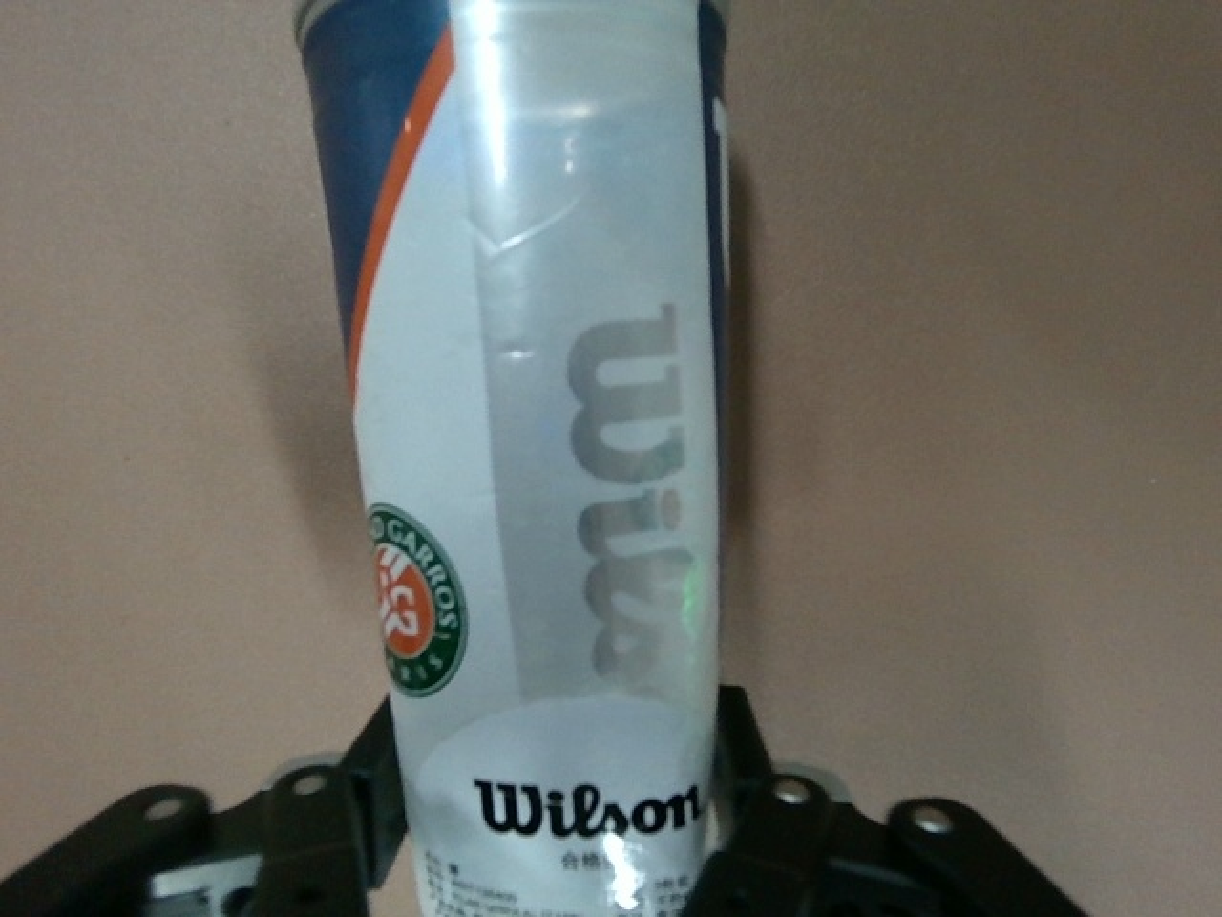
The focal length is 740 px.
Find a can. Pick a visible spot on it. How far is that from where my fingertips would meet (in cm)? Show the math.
Where the fingertips would meet: at (570, 746), depth: about 16.4 cm
Can: at (524, 151), depth: about 9.9 cm
Ahead = object depth - fingertip depth = 9.9 - 16.4 = -6.5 cm
Right of the fingertips: about -0.2 cm
Down from the fingertips: about -10.4 cm
Total distance = sqrt(ahead^2 + right^2 + down^2) = sqrt((-6.5)^2 + (-0.2)^2 + (-10.4)^2) = 12.3 cm
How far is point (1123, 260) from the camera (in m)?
0.17
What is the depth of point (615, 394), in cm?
10.4
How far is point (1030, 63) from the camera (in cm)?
16.7
